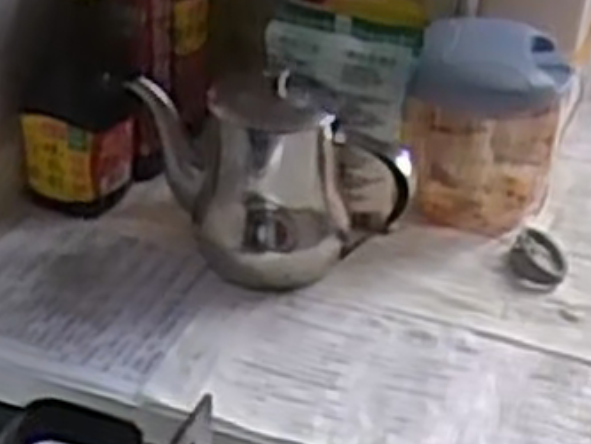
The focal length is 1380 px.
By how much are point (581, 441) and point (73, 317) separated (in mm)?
331

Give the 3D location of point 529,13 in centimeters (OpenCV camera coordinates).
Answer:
(18.1, -16.1, 105.3)

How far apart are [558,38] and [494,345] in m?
0.285

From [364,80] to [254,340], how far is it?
0.207 metres

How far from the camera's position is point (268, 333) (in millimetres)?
893

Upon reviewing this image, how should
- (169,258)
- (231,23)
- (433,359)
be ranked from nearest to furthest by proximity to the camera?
(433,359), (169,258), (231,23)

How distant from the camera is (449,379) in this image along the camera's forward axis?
863mm

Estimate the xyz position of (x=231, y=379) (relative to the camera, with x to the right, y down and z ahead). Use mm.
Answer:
(-39, 96, 853)

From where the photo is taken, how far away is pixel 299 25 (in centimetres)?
97.2

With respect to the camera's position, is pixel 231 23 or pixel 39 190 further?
pixel 231 23

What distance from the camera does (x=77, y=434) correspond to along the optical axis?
0.750 metres

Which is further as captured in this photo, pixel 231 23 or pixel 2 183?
pixel 231 23

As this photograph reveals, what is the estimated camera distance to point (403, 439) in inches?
31.92

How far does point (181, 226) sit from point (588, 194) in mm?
316

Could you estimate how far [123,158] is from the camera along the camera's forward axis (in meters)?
1.016

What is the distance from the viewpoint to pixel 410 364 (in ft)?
2.857

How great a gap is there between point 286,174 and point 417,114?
105 mm

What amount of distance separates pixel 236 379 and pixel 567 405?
20.4 centimetres

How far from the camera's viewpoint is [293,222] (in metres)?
0.917

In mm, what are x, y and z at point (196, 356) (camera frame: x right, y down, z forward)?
(-62, 83, 869)

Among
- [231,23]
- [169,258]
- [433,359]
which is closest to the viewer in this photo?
[433,359]

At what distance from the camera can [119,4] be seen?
0.973m

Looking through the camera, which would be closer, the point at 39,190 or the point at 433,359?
the point at 433,359
